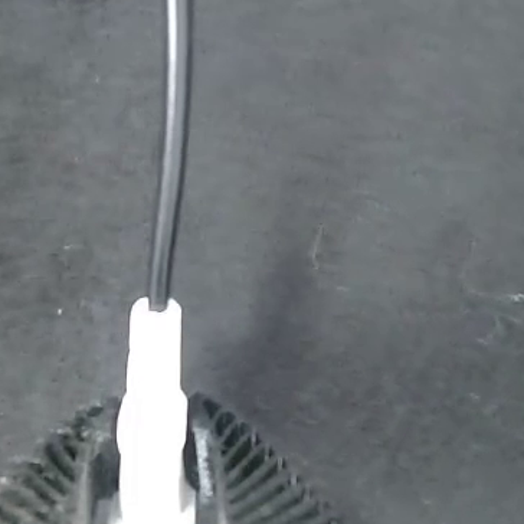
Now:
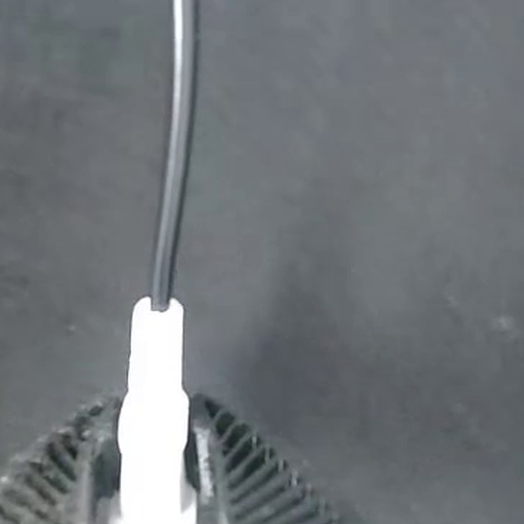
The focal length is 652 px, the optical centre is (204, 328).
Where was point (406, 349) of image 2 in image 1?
[416, 336]
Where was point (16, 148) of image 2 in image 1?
[2, 124]
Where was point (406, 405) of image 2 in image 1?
[416, 395]
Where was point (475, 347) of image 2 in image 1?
[489, 335]
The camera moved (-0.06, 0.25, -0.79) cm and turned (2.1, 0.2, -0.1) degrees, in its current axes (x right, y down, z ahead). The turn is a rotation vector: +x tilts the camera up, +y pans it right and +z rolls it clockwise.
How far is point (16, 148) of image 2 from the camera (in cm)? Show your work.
Same point in image 1: (2, 124)
Lens distortion: small
Corrected for the turn = (2, 124) rotated by (-2.1, -0.2, 0.1) degrees = (2, 149)
Disparity in x = 2 - 16 = -14 px
Pixels from centre = 2 - 204 = -202 px
Depth = (focal length * move right - pixels from centre * move ahead) / disparity = (652 * (-0.06) - (-202) * (-0.79)) / (-14) = (-39.12 - 159.58) / (-14) = -198.7 / (-14) = 14.2 cm
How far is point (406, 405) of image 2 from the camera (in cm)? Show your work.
Same point in image 1: (416, 395)
Lens distortion: small
Corrected for the turn = (416, 395) rotated by (-2.1, -0.2, 0.1) degrees = (414, 420)
Disparity in y = 420 - 405 = 15 px
Pixels from centre = 420 - 328 = 92 px
Depth = (focal length * move down - pixels from centre * move ahead) / disparity = (652 * 0.25 - 92 * (-0.79)) / 15 = (163 - (-72.68)) / 15 = 235.68 / 15 = 15.7 cm
